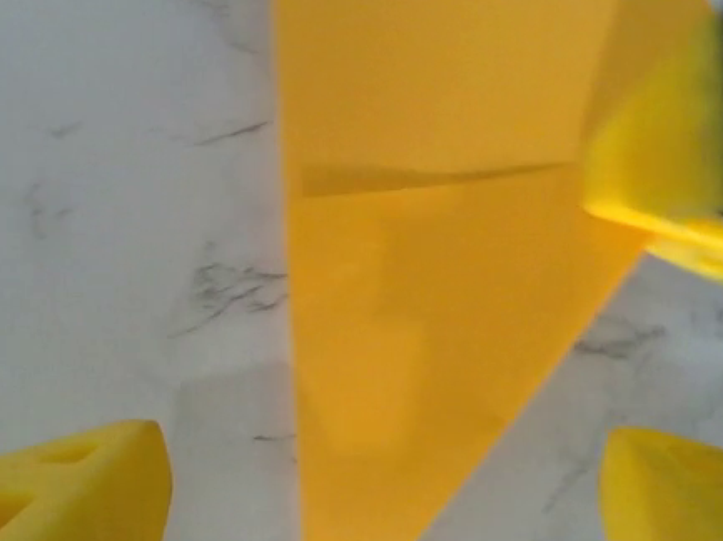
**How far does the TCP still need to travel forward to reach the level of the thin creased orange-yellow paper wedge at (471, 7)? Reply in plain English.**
The gripper's remaining advance to be level with the thin creased orange-yellow paper wedge at (471, 7) is 12.3 cm.

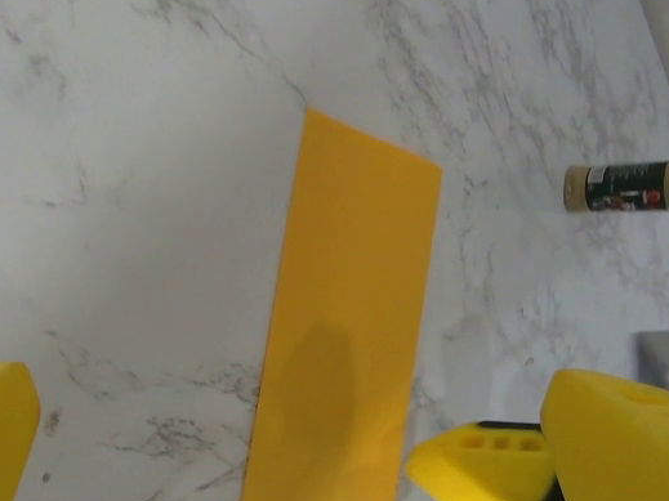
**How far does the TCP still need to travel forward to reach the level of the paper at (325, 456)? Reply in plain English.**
The gripper's remaining advance to be level with the paper at (325, 456) is 8.2 cm.

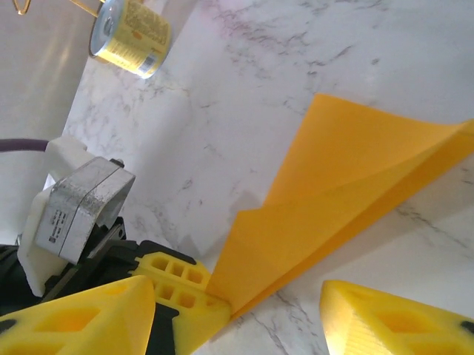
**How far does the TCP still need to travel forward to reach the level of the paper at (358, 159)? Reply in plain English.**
The gripper's remaining advance to be level with the paper at (358, 159) is 7.0 cm.

